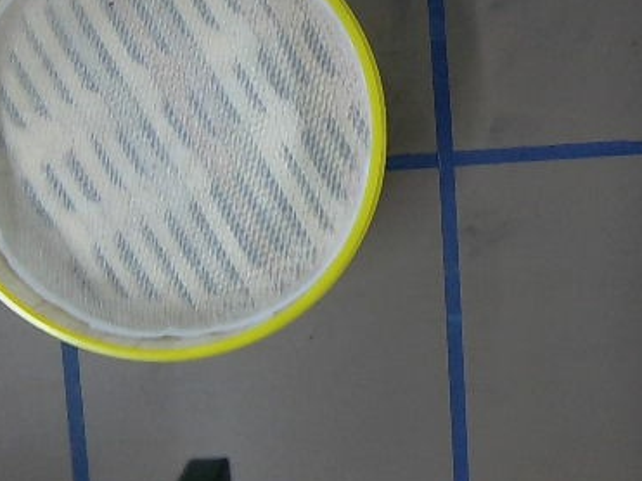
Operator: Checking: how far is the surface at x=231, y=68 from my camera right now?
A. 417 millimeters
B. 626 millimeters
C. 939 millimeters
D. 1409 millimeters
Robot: A
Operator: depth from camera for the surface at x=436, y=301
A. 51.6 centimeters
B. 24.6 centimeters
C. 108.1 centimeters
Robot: A
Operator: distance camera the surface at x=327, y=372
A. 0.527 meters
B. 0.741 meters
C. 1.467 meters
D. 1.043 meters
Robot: A
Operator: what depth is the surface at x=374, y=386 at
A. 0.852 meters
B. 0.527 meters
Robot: B
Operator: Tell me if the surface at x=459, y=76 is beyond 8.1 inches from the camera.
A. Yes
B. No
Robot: A
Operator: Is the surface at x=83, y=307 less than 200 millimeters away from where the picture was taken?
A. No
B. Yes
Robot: A
